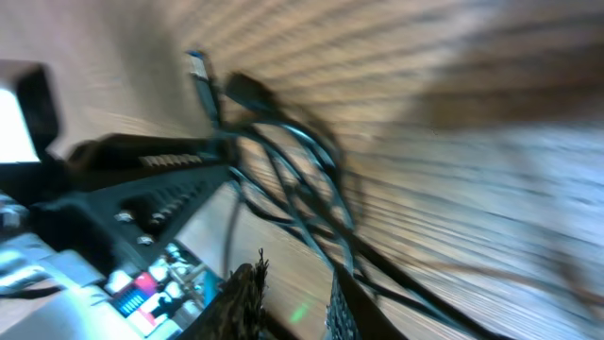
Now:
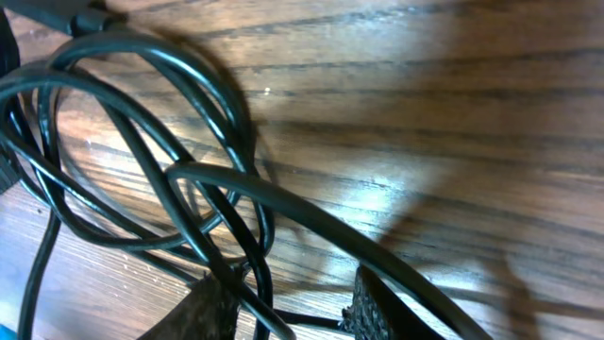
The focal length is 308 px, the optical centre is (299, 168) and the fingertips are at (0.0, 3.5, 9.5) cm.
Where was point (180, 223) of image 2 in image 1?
[298, 219]
